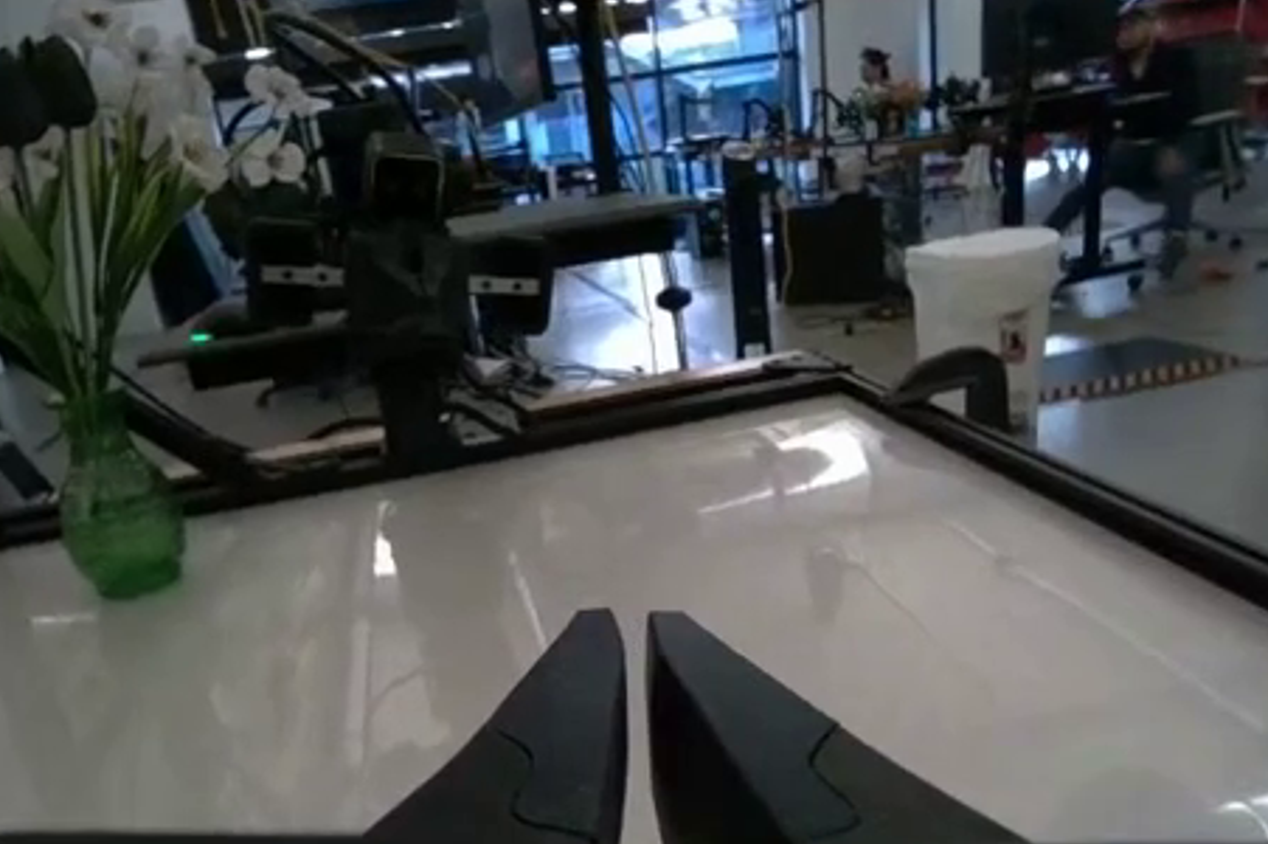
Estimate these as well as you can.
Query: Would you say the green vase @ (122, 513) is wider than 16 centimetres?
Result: no
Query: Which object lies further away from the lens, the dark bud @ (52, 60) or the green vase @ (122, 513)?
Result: the green vase
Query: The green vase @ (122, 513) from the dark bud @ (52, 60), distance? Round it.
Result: 0.27 metres
